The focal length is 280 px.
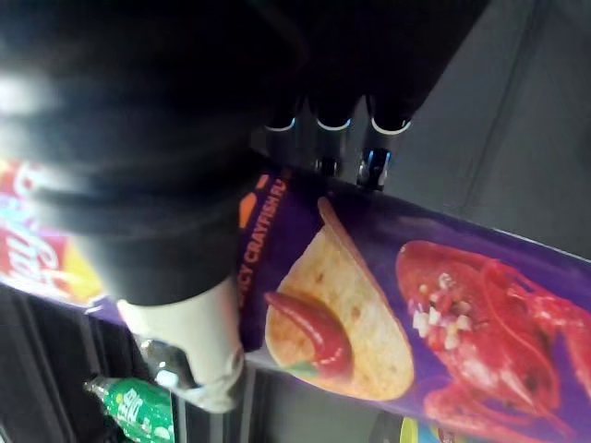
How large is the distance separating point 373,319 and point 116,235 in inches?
2.93

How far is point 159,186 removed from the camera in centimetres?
4.9

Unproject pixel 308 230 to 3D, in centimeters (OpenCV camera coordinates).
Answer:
(0.7, -0.1, 9.1)

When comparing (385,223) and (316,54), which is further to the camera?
(385,223)

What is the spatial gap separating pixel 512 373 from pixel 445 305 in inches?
1.13

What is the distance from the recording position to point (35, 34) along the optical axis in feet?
0.111

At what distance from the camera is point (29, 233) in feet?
0.293

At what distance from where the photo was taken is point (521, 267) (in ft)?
0.296

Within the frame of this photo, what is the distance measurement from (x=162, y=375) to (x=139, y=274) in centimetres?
3.3

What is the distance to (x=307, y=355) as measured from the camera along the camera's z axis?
0.089 m

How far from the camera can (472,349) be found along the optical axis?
0.086 metres

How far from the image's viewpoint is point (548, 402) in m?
0.085

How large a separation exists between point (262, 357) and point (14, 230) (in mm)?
90

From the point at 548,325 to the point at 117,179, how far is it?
12.2 centimetres

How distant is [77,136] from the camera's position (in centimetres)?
4.2

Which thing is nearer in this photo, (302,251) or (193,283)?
(193,283)

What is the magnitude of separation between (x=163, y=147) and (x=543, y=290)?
0.375 feet

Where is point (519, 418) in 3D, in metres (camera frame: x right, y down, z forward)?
(0.073, 0.059, 0.086)

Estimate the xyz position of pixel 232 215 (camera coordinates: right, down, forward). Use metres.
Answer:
(-0.012, -0.004, 0.062)

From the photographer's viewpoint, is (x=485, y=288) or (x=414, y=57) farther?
(x=485, y=288)

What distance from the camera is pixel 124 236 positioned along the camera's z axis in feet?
0.172
